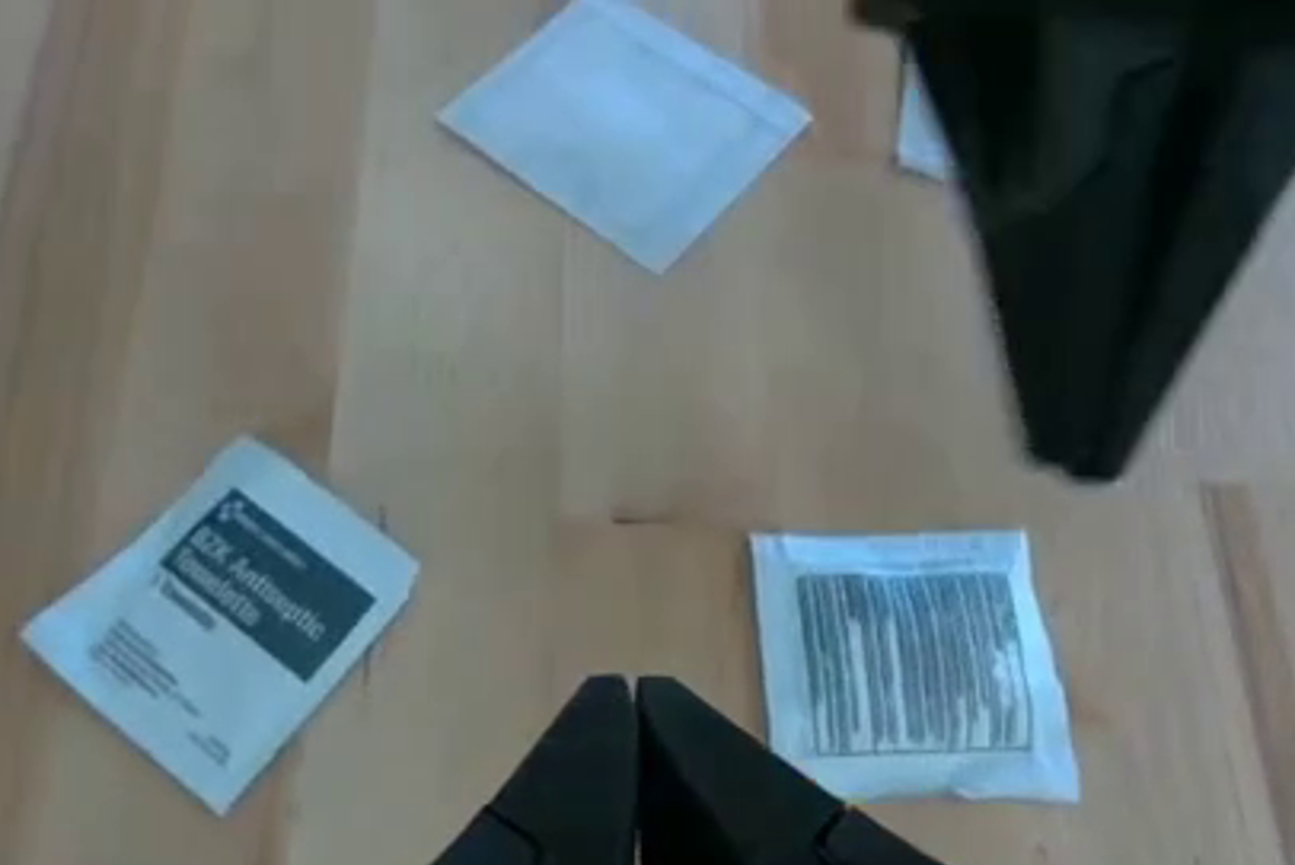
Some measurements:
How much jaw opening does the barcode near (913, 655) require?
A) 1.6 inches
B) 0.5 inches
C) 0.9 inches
A)
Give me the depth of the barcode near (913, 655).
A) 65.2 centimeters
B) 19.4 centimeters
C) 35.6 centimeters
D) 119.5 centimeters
B)
